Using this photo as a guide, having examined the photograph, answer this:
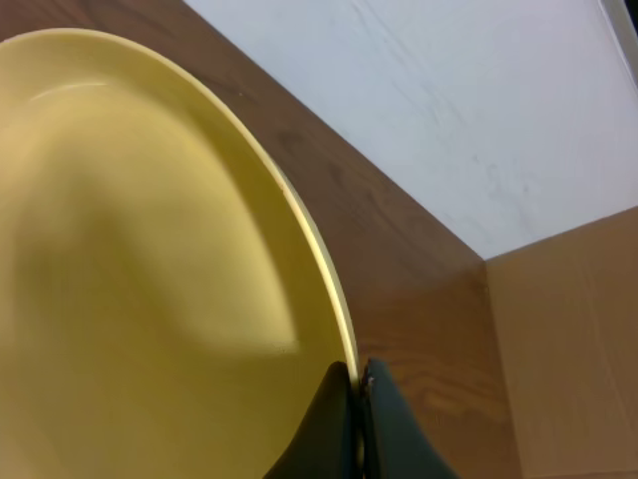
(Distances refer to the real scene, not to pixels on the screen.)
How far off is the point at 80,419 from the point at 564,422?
2.595 ft

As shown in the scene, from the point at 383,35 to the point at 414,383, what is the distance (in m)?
0.445

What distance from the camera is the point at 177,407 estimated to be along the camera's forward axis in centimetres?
12.0

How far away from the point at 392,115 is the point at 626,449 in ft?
2.044

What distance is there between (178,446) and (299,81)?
541mm

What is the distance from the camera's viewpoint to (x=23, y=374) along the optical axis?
0.138 m

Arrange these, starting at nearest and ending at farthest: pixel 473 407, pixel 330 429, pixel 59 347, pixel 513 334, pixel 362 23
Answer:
pixel 330 429
pixel 59 347
pixel 362 23
pixel 473 407
pixel 513 334

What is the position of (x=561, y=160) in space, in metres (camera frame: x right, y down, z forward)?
(0.400, -0.130, 0.683)

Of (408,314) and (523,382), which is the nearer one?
(408,314)

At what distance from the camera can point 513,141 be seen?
0.657 m

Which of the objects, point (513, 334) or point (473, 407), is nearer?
point (473, 407)

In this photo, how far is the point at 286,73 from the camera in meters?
0.581

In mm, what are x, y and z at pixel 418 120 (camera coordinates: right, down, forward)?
(148, -177, 632)

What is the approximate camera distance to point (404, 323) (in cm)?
59.6

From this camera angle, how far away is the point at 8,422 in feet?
0.457

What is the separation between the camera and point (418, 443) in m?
0.060

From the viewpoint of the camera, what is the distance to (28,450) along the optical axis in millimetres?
138

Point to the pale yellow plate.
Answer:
(110,266)
